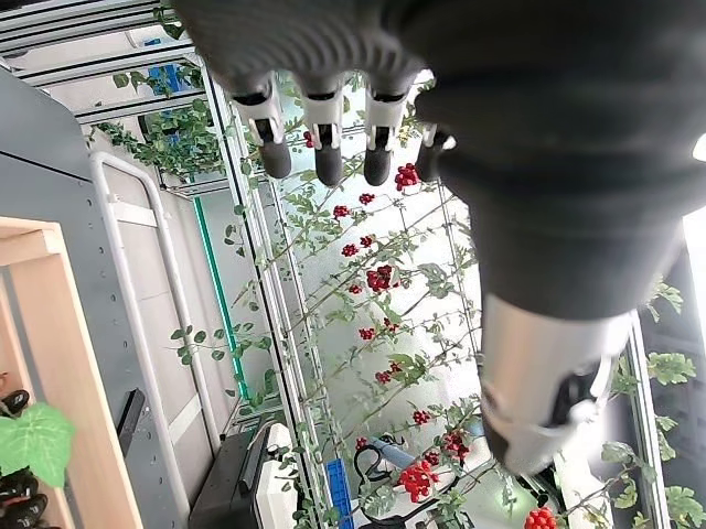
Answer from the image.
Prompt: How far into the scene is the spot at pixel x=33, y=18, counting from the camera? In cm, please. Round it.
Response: 79 cm

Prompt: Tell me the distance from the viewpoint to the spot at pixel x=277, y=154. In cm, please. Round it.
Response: 15 cm

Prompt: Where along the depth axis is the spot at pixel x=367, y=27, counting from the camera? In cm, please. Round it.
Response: 7 cm

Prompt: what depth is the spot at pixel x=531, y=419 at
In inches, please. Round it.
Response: 3 in

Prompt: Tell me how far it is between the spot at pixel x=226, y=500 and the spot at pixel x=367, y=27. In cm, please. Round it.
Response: 163 cm

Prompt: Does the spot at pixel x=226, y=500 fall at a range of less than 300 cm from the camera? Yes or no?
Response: yes

